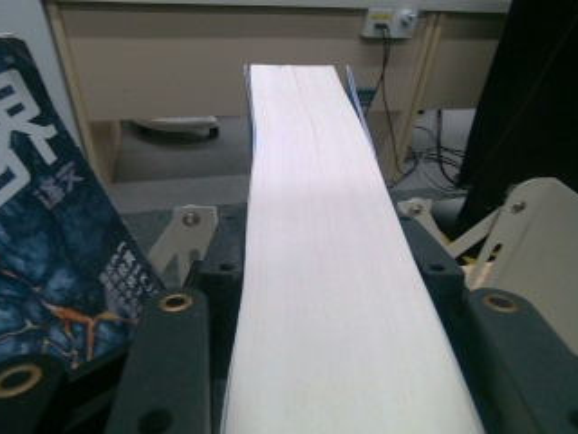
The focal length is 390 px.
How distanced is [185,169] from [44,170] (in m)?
1.58

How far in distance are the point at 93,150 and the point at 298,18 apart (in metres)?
0.81

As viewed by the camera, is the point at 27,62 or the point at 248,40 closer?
the point at 27,62

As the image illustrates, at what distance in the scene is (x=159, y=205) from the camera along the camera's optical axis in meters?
1.48

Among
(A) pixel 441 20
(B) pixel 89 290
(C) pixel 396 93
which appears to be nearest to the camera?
(B) pixel 89 290

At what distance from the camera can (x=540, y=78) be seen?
1.19 meters

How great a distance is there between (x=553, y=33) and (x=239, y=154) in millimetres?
1227

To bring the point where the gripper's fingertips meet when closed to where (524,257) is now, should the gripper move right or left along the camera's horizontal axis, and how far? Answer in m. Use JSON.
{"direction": "right", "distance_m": 0.154}

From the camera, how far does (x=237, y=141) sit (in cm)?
191.6

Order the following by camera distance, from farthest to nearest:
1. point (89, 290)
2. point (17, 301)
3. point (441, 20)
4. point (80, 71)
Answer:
point (441, 20) → point (80, 71) → point (89, 290) → point (17, 301)

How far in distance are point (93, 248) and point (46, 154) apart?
0.05m

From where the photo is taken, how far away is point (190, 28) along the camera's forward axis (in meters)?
1.16

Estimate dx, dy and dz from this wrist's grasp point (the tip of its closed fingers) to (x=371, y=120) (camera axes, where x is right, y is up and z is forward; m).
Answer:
(0.313, 0.384, 1.427)

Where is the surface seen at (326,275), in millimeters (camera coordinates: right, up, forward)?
(7, -12, 80)

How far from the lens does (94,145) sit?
52.74 inches

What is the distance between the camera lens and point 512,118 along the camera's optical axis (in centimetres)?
128.0

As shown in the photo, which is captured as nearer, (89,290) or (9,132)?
(9,132)

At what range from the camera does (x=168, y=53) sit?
3.911 feet

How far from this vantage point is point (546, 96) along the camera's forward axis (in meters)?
1.22

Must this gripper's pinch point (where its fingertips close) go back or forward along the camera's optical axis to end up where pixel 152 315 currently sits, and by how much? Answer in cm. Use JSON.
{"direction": "back", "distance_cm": 4.8}

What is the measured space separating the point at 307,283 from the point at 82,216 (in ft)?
0.50

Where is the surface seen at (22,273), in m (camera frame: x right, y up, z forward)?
(-0.106, -0.023, 0.150)

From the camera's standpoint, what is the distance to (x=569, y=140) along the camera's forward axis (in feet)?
4.23

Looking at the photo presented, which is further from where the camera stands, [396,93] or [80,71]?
[396,93]

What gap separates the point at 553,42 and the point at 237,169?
3.893 feet

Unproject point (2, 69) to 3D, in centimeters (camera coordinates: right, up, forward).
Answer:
(-11.6, 6.0, 15.3)

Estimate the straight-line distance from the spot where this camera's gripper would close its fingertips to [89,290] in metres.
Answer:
0.13
